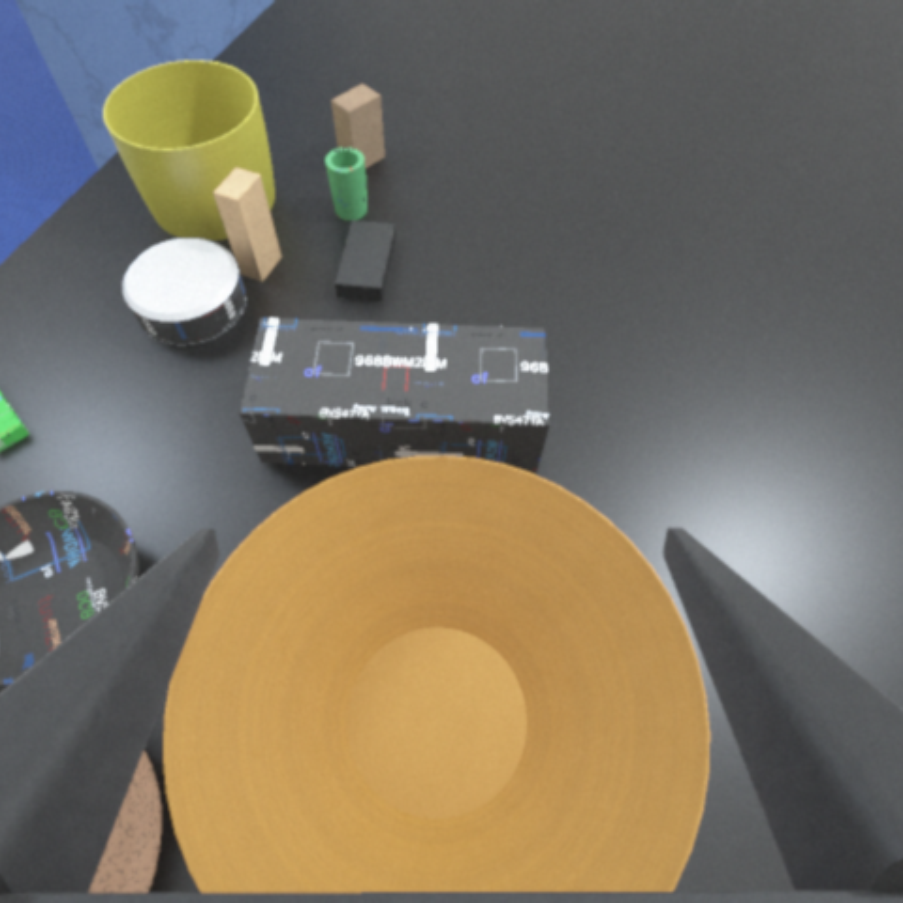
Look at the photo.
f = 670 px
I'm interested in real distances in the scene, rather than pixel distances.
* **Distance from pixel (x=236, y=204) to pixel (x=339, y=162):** 12 centimeters
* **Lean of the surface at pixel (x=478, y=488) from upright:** 39 degrees
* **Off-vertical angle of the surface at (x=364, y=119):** 0 degrees
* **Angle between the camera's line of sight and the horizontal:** 59 degrees
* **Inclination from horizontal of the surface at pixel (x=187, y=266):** 0 degrees
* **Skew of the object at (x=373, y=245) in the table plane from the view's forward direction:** 4 degrees
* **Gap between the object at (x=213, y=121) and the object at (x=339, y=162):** 5 centimeters
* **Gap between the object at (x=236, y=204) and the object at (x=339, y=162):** 7 centimeters
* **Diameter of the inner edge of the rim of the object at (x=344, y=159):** 2 centimeters
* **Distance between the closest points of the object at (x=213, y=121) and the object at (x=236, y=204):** 2 centimeters
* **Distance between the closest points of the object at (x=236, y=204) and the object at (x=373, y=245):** 5 centimeters
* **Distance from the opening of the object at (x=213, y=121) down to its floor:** 9 centimeters
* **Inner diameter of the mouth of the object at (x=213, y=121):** 11 centimeters
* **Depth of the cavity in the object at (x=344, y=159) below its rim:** 4 centimeters
